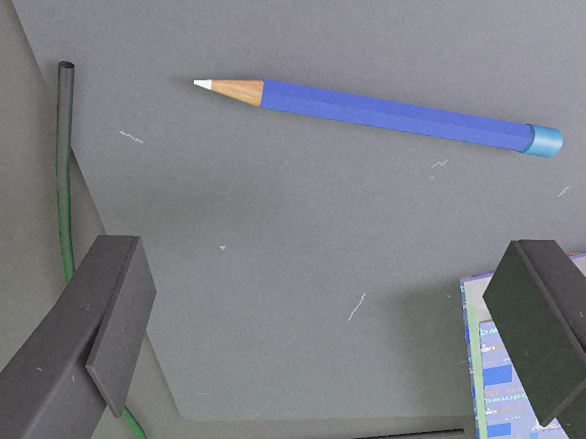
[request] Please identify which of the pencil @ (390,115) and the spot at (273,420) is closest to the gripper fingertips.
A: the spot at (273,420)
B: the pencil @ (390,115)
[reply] B: the pencil @ (390,115)
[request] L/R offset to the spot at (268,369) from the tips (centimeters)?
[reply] left by 1.4 centimetres
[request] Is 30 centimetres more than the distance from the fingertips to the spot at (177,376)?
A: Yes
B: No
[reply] A: Yes
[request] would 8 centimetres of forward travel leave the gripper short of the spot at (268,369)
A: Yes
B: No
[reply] B: No
